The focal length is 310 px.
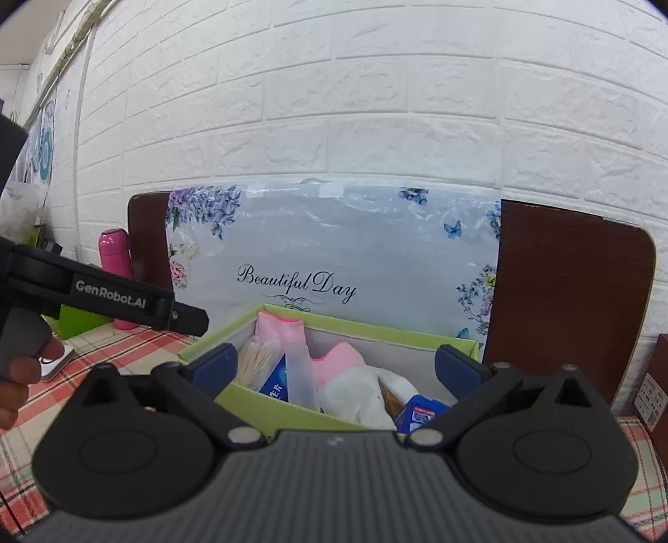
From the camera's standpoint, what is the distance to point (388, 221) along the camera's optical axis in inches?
12.93

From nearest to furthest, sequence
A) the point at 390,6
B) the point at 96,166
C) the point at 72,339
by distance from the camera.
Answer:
the point at 390,6 → the point at 72,339 → the point at 96,166

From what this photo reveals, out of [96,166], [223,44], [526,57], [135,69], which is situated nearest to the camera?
[526,57]

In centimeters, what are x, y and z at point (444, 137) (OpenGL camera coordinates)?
(12.1, 14.7, -30.6)

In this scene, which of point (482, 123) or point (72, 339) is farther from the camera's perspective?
point (72, 339)

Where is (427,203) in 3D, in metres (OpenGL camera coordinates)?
(0.097, 0.070, -0.309)

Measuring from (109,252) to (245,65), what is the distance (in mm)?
408

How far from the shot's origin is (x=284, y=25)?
337mm

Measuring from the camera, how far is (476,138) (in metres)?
0.29

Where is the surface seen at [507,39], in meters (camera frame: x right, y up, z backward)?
(0.200, 0.267, -0.241)

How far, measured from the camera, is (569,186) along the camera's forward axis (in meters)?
0.26

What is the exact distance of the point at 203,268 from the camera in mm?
450

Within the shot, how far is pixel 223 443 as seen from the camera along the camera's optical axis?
0.05 metres

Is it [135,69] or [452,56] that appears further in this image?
[135,69]

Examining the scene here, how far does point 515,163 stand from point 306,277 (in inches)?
11.08

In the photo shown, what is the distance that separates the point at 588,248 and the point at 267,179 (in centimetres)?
40.4

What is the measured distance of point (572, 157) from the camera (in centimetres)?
25.0

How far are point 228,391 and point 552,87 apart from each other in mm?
462

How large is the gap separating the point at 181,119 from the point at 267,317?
369 millimetres

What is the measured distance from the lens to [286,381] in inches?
12.55

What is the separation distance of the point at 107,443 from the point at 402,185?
0.35 meters

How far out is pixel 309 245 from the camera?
1.218 ft

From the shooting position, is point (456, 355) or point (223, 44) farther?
point (223, 44)
